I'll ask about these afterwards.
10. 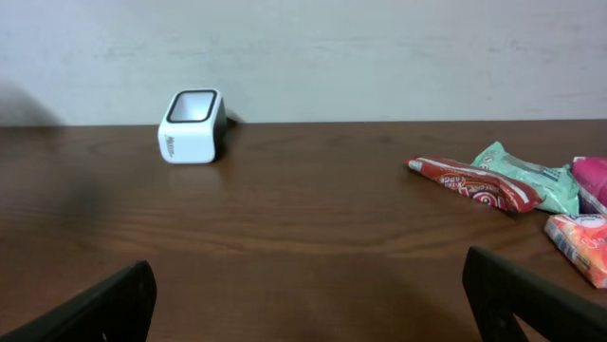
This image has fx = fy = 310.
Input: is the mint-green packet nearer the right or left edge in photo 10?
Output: right
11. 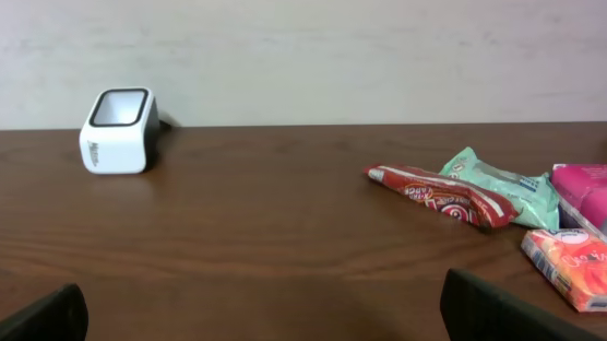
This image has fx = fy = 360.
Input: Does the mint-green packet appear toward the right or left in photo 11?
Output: right
